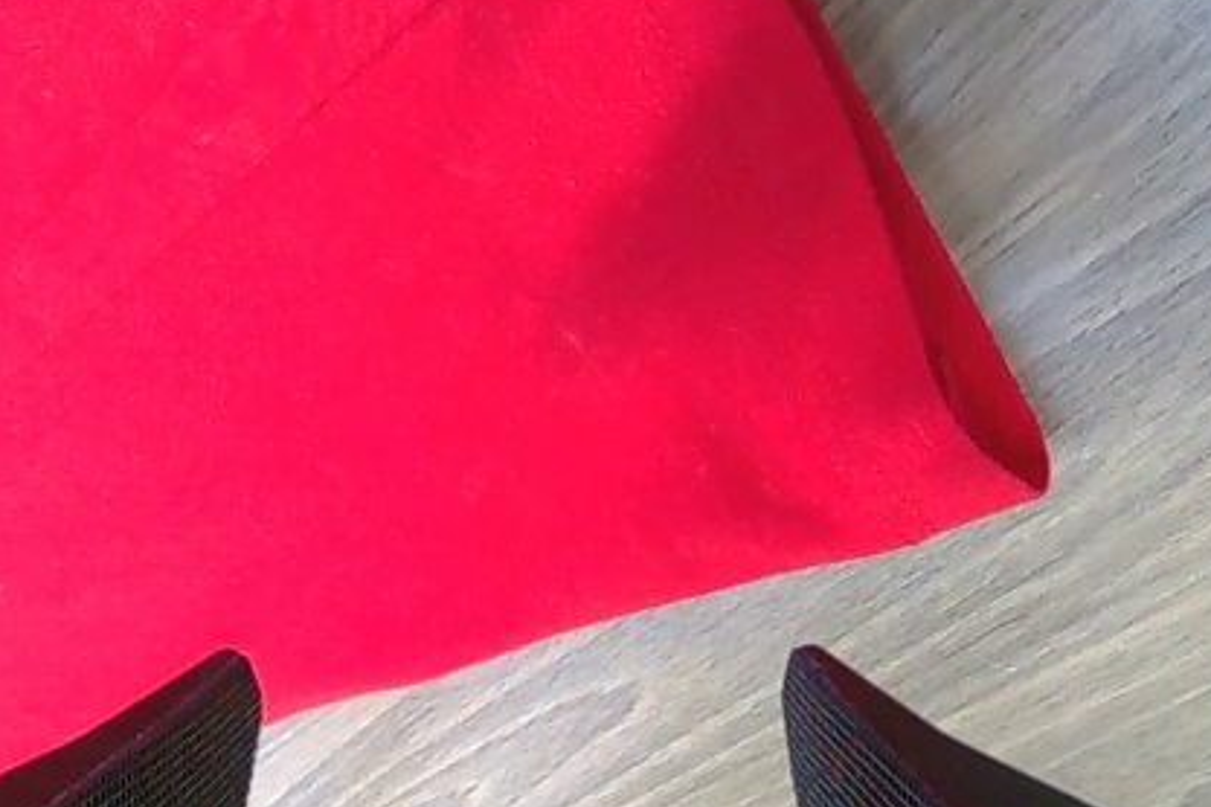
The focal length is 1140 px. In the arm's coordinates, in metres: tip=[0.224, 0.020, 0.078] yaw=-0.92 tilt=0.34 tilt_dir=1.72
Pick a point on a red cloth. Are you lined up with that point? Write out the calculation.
Red cloth: pixel (355, 254)
Spot straight below the gripper: (633, 405)
Offset right in the picture ~ -0.049 m
Offset up in the picture ~ 0.022 m
Picture right, in the arm's axes = (cos(yaw), sin(yaw)) = (cos(-0.92), sin(-0.92)) = (0.606, -0.796)
Picture up, in the arm's axes = (-sin(yaw), cos(yaw)) = (0.796, 0.606)
Move = offset right * picture right + offset up * picture up = -0.049 * (0.606, -0.796) + 0.022 * (0.796, 0.606) = (-0.012, 0.052) m
Target = tip + move = (0.224, 0.020) + (-0.012, 0.052) = (0.212, 0.072) m
Distance to move = sqrt((-0.012)**2 + 0.052**2) = 0.053 m
Lined up (within 0.02 m)? 0.053 >= 0.02, so no
